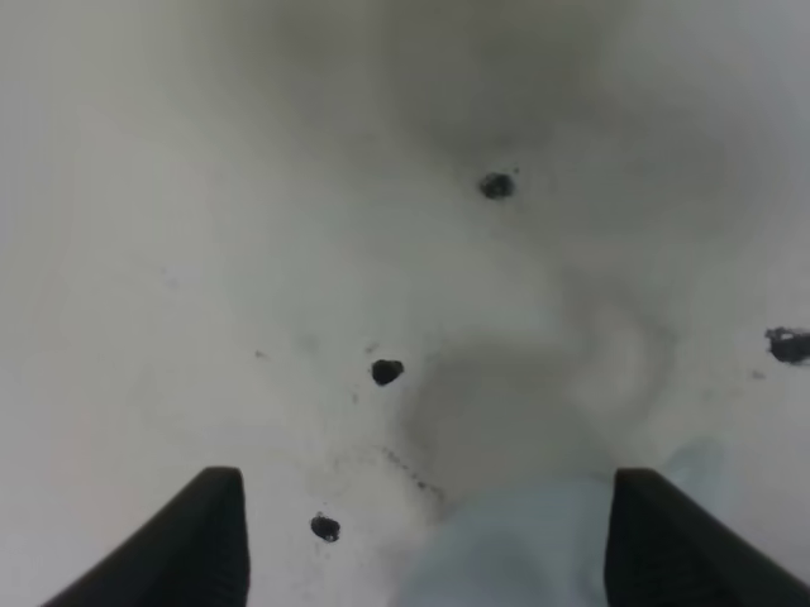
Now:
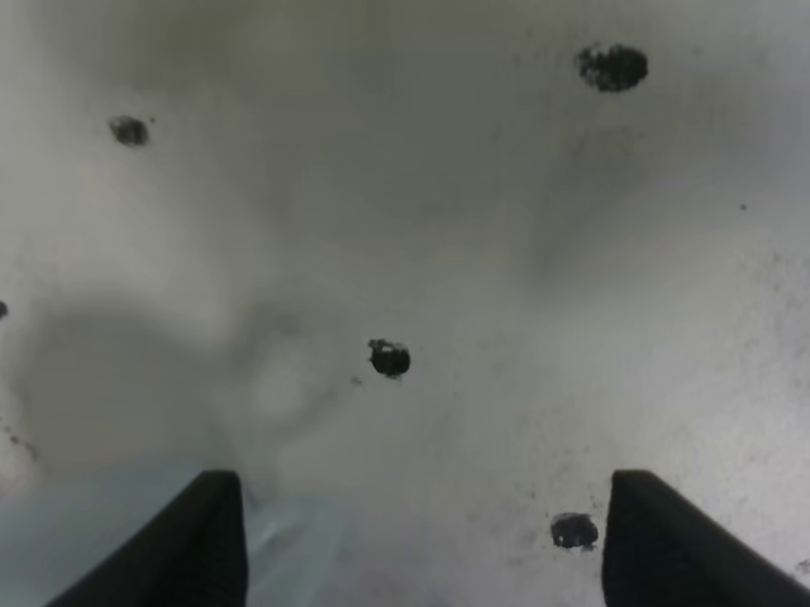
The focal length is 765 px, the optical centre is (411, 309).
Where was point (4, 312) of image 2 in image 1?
[401, 370]
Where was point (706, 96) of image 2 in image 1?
out of view
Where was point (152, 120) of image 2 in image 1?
[516, 171]
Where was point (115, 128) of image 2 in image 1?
[484, 187]
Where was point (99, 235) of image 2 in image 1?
[478, 285]
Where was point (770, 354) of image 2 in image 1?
out of view
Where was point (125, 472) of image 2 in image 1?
[527, 501]
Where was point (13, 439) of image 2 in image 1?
[420, 485]
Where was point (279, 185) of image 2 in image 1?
[646, 200]
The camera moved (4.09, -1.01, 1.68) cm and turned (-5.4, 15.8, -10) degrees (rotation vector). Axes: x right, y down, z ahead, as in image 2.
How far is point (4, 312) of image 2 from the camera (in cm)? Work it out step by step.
Same point in image 1: (401, 370)
Lens distortion: small
With the camera's turn undone = (401, 370) rotated by (5.4, -15.8, 10) degrees = (180, 277)
Shift in x = 180 - 4 = 176 px
Pixels from centre = 180 - 411 = -231 px
Depth = (focal length * move right - pixels from centre * move ahead) / shift = (765 * 4.09 - (-231) * 1.68) / 176 = (3128.85 - (-388.08)) / 176 = 3516.93 / 176 = 20.0 cm
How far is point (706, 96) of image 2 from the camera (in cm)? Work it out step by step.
Same point in image 1: out of view, so can't triangulate
Depth by eye: about 15.4 cm
